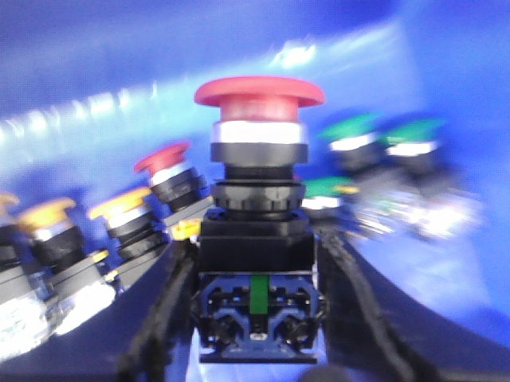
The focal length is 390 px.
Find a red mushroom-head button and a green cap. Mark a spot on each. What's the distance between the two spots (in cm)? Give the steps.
Red mushroom-head button: at (253, 97), depth ≈ 10.9 cm
Green cap: at (420, 130), depth ≈ 26.6 cm
Difference in the image plane ≈ 11.2 cm
Depth difference = 26.6 − 10.9 = 15.7 cm
Total distance = √(difference in the image plane² + depth difference²) = √(11.2² + 15.7²) = 19.3 cm
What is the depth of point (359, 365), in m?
0.08
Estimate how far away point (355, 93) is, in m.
0.30
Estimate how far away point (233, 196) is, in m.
0.11
